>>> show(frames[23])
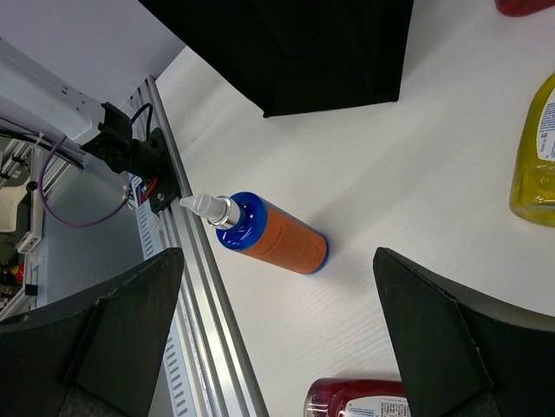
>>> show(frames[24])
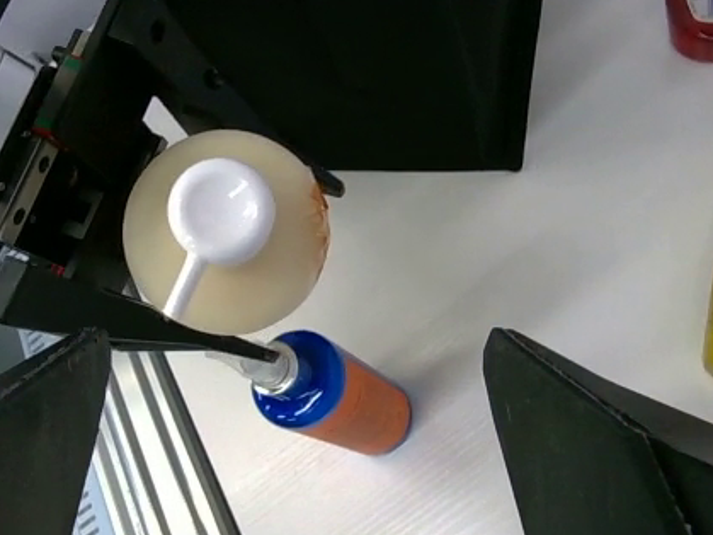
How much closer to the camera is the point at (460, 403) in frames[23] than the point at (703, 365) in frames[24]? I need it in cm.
32.2 centimeters.

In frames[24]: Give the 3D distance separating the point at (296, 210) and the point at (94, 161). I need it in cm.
7.6 centimeters.

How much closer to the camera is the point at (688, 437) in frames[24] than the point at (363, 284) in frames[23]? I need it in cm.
27.3 centimeters.

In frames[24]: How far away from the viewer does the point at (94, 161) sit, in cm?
23.5 centimeters.

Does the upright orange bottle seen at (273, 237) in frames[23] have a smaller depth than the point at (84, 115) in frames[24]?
No.

